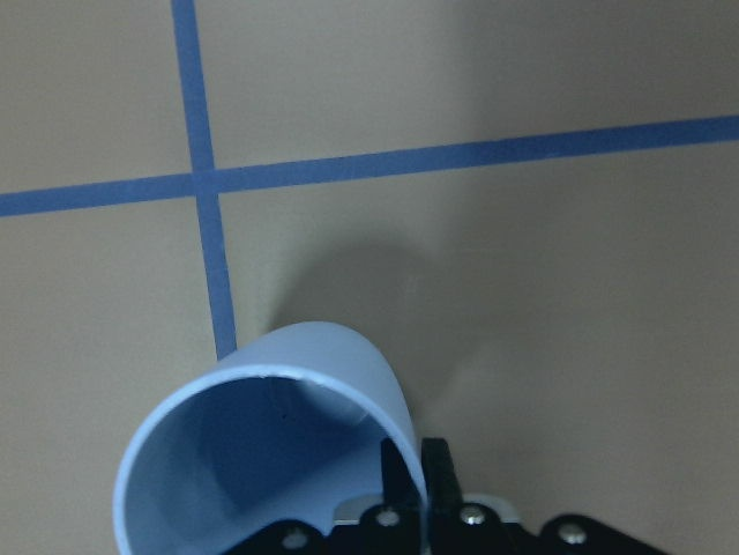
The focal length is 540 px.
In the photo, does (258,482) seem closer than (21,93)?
Yes

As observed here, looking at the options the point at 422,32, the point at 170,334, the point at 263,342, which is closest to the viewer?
the point at 263,342

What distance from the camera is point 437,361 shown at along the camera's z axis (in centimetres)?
23.0

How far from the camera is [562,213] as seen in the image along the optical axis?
0.219 m

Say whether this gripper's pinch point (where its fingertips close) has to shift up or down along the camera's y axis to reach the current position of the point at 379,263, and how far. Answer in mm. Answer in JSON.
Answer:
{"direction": "up", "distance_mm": 64}

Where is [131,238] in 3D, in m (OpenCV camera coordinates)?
(-0.104, -0.018, 0.232)

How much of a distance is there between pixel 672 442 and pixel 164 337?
22.4 cm

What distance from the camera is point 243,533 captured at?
0.173 meters

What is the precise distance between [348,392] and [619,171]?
15.2cm

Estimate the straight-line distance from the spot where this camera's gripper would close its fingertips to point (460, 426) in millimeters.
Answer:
77

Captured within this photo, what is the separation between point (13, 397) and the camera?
24.4 cm

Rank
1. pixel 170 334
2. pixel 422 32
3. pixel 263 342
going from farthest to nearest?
1. pixel 170 334
2. pixel 422 32
3. pixel 263 342

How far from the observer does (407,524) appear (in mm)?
111

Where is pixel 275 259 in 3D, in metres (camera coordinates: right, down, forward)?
(-0.042, -0.009, 0.229)

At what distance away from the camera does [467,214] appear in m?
0.222

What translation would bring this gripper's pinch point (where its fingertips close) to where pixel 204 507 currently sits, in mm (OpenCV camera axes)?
(-66, 16, 12)

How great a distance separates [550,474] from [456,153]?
14.4cm

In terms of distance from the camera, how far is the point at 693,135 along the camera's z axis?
0.696ft

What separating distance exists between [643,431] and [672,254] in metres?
0.076

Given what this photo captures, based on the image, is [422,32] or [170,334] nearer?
[422,32]

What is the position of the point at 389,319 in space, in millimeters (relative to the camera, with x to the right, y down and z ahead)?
(7, 17, 229)

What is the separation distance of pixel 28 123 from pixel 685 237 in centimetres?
27.9

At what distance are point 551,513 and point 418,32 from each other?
21.1 cm

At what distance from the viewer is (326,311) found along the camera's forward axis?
9.06 inches

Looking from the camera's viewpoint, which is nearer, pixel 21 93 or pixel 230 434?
pixel 230 434

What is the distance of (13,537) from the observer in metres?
0.253

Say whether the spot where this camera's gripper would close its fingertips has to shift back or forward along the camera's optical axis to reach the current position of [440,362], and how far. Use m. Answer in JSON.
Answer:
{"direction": "forward", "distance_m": 0.070}
